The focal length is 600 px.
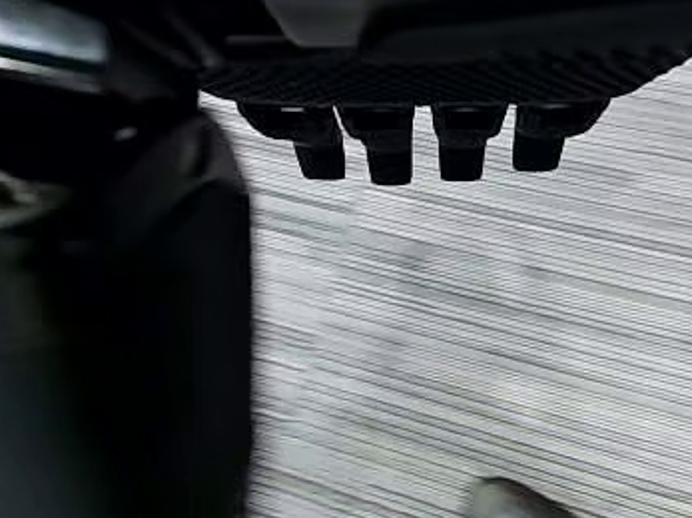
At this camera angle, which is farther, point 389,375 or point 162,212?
point 389,375

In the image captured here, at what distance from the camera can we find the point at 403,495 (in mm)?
587

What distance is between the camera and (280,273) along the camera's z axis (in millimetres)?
691

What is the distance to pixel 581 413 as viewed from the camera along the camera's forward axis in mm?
555

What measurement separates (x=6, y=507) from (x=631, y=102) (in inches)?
26.35

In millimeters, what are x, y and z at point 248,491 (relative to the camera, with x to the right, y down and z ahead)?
(-14, 34, 88)

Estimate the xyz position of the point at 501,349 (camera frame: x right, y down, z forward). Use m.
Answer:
(0.159, 0.092, 0.594)

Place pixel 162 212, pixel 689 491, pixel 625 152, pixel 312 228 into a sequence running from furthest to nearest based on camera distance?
pixel 312 228, pixel 625 152, pixel 689 491, pixel 162 212

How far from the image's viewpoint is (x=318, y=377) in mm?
645

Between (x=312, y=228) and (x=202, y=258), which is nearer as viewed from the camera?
(x=202, y=258)

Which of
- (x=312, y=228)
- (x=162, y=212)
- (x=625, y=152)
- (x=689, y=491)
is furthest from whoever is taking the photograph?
(x=312, y=228)

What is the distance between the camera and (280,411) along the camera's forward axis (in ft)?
2.12

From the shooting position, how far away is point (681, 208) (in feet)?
1.88

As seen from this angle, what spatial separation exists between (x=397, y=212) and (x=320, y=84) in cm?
60.7

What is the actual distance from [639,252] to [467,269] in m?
0.17

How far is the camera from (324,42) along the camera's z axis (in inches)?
2.14

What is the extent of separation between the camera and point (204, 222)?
5.8 centimetres

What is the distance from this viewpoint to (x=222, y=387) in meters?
0.07

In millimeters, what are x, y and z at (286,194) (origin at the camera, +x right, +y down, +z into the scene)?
(-66, -74, 714)

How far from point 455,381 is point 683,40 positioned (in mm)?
569

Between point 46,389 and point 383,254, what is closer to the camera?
point 46,389

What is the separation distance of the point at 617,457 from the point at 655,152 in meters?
0.31

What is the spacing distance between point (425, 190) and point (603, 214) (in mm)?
190
